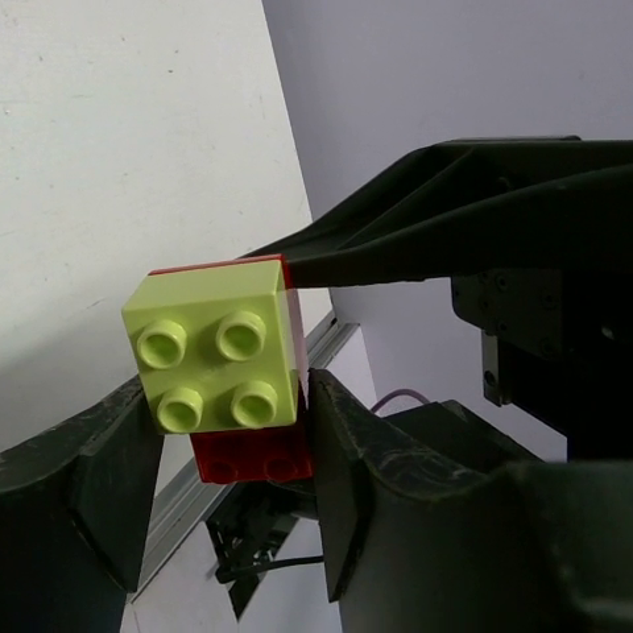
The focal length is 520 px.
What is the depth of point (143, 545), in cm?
12.3
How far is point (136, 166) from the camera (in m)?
0.39
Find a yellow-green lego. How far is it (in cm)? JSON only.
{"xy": [209, 329], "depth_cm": 10.7}
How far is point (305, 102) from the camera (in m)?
0.63
